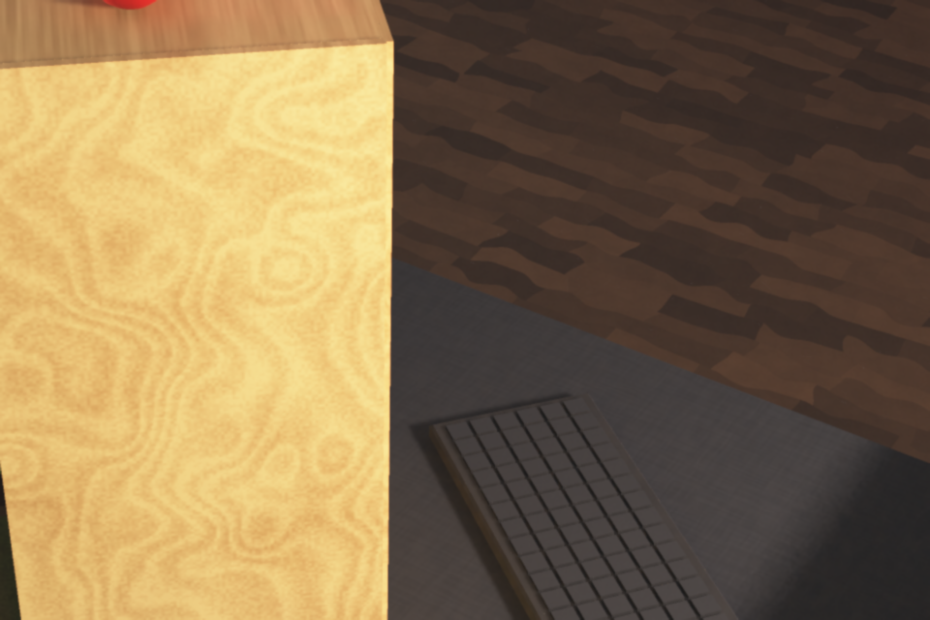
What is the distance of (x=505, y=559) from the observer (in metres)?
1.424

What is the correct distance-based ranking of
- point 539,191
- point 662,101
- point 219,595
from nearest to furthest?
point 219,595
point 539,191
point 662,101

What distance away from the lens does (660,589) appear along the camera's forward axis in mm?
1398

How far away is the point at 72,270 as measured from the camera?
3.374 feet

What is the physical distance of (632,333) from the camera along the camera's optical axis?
3269 mm

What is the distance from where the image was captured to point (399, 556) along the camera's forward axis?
144.2 centimetres

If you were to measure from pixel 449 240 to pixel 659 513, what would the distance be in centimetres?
202.9

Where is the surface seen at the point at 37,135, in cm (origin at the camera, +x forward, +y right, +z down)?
(98.0, -20.5, -8.4)

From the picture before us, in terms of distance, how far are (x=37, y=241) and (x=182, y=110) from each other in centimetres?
10.2

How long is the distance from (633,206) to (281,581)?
245.2cm

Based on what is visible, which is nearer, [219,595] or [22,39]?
[22,39]

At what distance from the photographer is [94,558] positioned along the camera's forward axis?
114.1cm

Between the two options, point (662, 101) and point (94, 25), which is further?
point (662, 101)

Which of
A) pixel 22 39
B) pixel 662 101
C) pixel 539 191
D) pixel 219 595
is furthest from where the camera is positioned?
pixel 662 101

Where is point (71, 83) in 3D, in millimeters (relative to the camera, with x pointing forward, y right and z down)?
(968, -186, -107)

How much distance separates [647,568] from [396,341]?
333 mm

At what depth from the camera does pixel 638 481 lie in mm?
1494

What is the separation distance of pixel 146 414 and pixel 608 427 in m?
0.533

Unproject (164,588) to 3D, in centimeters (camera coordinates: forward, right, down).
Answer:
(116.4, -17.1, 15.8)

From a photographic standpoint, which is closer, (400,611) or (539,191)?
(400,611)

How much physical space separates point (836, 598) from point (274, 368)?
51.7 centimetres

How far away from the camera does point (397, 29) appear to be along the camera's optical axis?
4080 mm

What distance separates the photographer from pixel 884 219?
11.697 ft
